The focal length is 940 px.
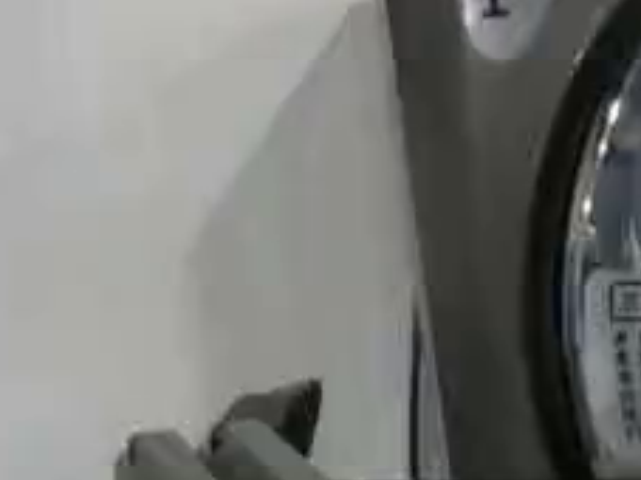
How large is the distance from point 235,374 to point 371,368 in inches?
7.59

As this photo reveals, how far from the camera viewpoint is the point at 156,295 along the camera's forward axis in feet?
4.550

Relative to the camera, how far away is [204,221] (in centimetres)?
138.1

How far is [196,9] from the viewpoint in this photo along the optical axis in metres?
1.382

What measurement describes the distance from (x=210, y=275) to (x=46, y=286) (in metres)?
0.231

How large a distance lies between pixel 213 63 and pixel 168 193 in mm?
199

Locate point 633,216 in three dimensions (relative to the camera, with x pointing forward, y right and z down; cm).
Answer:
(53.5, 18.7, -1.4)

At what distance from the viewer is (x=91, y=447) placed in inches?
54.93

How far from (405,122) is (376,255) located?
77.1 cm

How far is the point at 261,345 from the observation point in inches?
54.05

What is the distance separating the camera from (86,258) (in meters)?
1.396

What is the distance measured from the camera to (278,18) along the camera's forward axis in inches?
54.03

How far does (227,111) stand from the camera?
1.378 meters

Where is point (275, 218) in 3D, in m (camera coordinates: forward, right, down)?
(1.372, -0.059, -0.032)

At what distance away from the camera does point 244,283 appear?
137.6 centimetres

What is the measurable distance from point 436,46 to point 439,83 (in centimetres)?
2.3

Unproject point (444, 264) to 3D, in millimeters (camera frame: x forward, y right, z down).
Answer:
(591, 80, 15)

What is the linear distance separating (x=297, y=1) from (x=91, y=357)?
589 millimetres
